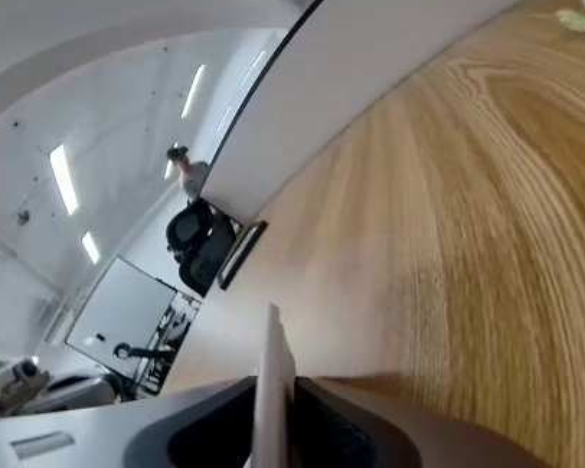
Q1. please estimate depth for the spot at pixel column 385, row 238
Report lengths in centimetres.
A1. 16.4 cm.

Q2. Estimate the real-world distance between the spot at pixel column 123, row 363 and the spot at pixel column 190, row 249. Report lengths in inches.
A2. Around 84.1 in, point to point.

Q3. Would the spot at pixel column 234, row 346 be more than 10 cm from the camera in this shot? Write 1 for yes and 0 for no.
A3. 1

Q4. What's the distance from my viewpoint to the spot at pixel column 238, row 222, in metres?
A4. The depth is 0.931 m.

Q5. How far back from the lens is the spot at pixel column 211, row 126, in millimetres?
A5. Roughly 4919 mm.

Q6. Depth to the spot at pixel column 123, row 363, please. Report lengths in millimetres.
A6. Close to 1736 mm.

